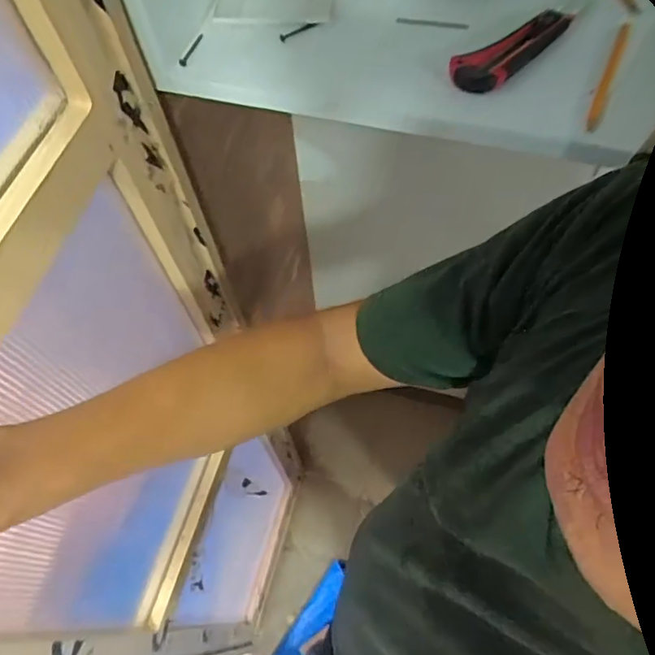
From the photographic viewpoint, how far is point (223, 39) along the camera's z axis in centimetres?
49.8

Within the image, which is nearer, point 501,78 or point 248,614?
point 501,78

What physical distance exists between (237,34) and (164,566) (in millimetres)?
771

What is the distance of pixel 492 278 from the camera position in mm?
319

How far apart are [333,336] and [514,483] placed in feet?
0.626

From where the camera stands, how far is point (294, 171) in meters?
0.967

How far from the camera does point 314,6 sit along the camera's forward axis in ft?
1.635

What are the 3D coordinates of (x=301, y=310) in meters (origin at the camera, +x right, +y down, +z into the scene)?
(-0.063, -0.041, 1.270)

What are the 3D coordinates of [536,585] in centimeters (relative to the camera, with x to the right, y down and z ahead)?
(8.9, 10.9, 22.7)

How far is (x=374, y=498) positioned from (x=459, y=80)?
134.8 centimetres

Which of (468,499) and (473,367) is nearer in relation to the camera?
(468,499)

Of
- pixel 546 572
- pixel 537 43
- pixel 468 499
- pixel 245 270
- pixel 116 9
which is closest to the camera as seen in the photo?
pixel 546 572

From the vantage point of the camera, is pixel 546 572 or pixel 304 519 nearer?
pixel 546 572

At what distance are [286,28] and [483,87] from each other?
0.193 metres

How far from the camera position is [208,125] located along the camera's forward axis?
0.641 meters

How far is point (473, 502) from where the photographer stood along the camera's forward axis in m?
0.289

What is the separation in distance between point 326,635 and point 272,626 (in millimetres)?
336

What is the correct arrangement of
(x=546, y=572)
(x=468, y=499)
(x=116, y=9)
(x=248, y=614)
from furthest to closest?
(x=248, y=614) → (x=116, y=9) → (x=468, y=499) → (x=546, y=572)

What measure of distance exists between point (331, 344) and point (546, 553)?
22.2cm

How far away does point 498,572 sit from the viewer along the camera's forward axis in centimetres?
25.3

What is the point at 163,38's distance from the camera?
941mm

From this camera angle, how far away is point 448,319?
1.116ft

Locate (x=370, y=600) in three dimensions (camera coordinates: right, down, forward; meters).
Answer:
(0.030, 0.191, 0.375)
